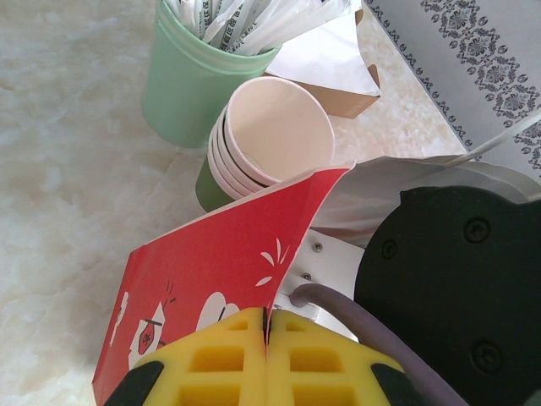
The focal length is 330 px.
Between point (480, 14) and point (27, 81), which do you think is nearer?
point (27, 81)

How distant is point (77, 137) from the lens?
0.333 m

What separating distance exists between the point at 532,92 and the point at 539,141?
0.089 metres

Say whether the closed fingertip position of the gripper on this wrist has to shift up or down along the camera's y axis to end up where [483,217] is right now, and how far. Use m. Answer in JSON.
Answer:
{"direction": "up", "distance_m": 0.031}

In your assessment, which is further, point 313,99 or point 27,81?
point 27,81

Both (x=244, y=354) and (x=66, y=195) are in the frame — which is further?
(x=66, y=195)

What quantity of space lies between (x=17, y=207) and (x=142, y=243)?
11.2 centimetres

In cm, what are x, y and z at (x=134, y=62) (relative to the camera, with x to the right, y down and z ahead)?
(-15.1, -16.7, 38.3)

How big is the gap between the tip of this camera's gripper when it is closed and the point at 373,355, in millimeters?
34

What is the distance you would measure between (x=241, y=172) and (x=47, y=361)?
0.741 feet

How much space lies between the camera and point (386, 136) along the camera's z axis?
20.72 inches

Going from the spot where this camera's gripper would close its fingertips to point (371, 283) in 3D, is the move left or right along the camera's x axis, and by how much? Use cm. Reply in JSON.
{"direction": "right", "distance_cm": 3.3}

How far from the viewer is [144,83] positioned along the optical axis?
1.248 ft

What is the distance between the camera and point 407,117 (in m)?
0.563

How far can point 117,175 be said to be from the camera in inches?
13.34

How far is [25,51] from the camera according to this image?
0.336m

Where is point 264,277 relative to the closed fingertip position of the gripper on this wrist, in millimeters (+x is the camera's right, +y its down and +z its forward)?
(-1, -12, 10)

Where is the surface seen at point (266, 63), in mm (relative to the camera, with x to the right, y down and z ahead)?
(2, -117, 274)

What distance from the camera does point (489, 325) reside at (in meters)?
0.071

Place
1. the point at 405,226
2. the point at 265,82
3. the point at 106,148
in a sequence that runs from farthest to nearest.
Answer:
the point at 106,148, the point at 265,82, the point at 405,226

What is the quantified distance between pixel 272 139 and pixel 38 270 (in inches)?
9.30

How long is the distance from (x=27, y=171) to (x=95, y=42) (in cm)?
16.7

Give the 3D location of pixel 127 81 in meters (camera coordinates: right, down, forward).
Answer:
(-0.155, -0.140, 0.372)

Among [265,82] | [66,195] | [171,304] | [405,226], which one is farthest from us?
[66,195]

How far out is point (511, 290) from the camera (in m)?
0.069

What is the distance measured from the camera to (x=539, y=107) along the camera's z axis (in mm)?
565

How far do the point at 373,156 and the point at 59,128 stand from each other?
40.6 cm
